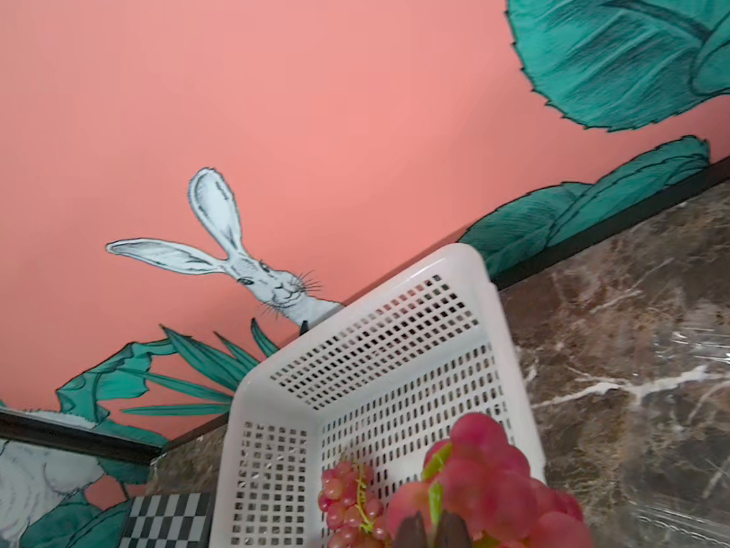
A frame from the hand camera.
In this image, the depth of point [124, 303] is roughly fifty-six centimetres.
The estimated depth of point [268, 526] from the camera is forty-seven centimetres.
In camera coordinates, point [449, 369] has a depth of forty-six centimetres.
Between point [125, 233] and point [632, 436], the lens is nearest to point [632, 436].
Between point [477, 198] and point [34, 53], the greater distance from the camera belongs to point [477, 198].
